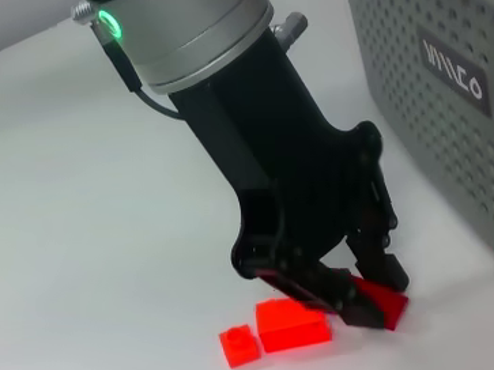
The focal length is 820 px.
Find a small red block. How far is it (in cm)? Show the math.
Pixel: (238, 342)
Edges: (233, 328), (246, 361)
Span in the image = √((246 − 233)² + (361 − 328)²) = 35 px
Actual span ≈ 1.7 cm
Distance from the camera = focal length × actual span / span in the image = 820 × 1.7 / 35 = 39.8 cm
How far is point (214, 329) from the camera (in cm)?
42.2
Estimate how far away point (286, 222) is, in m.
0.318
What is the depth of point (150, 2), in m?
0.281
